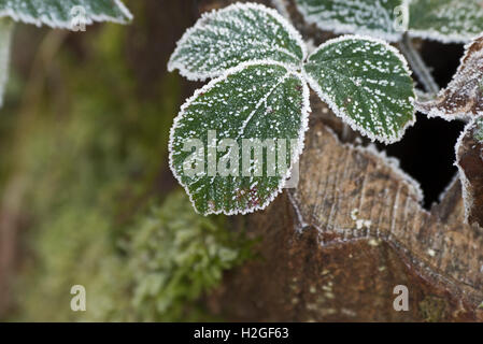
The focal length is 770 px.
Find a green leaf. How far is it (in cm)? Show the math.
Position in the image: (241, 124)
Edge pixels: (195, 208), (285, 66)
Size in the image = sqrt((285 - 195)^2 + (208 - 66)^2) = 168 px
Actual size: about 5.8 cm
Depth = focal length * actual size / size in the image = 770 * 5.8 / 168 = 26.6 cm
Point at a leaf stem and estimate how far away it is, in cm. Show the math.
Position in the image: (418, 65)
Edge pixels: (402, 38), (436, 94)
Size in the image = sqrt((436 - 402)^2 + (94 - 38)^2) = 66 px
Actual size: about 2.7 cm
Depth = focal length * actual size / size in the image = 770 * 2.7 / 66 = 31.5 cm
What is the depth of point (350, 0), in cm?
31.4
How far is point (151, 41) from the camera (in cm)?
42.7
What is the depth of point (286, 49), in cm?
28.3
